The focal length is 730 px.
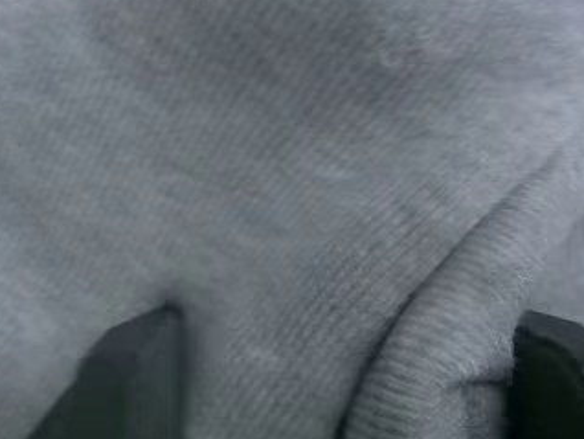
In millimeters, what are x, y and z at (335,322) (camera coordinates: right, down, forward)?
(5, 12, 82)

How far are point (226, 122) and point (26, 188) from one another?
2.7 centimetres

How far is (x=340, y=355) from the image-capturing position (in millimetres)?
81

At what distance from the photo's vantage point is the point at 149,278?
0.299 ft

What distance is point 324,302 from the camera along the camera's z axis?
83 mm

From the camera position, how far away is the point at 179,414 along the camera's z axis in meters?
0.08

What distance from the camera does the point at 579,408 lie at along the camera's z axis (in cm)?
7.0

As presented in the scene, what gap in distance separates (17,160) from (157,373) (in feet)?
0.12

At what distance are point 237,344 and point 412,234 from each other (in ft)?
0.08

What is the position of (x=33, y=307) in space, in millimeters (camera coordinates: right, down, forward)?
(-33, 11, 89)

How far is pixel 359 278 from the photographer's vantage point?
82 mm

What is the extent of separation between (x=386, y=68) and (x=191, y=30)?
0.081 ft

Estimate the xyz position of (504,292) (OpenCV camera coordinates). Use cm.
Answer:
(2.4, 0.8, 8.1)

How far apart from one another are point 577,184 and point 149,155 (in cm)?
5.2

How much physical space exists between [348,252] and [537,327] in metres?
0.02

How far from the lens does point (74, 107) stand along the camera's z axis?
9.2cm

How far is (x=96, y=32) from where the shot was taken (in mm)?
93

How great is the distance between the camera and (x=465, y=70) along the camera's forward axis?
8.7 cm
